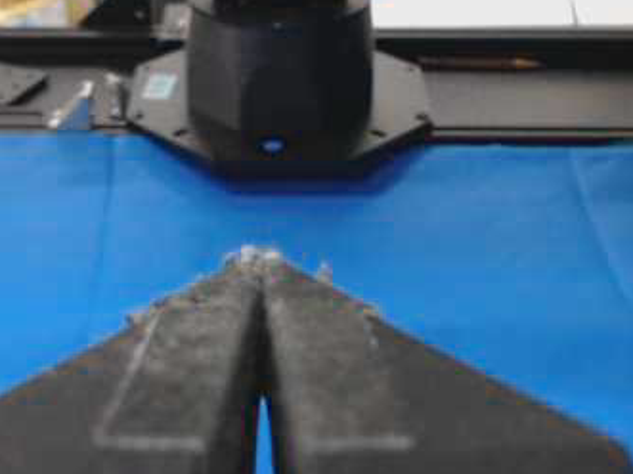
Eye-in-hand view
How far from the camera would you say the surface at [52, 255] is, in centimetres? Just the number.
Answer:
70.9
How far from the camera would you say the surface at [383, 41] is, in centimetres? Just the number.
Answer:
99.4
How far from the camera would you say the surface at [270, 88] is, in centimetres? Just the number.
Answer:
80.9
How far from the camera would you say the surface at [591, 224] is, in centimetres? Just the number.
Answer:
74.9
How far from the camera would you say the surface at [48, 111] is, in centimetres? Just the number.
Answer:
89.2
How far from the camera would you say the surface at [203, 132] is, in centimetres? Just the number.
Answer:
82.2
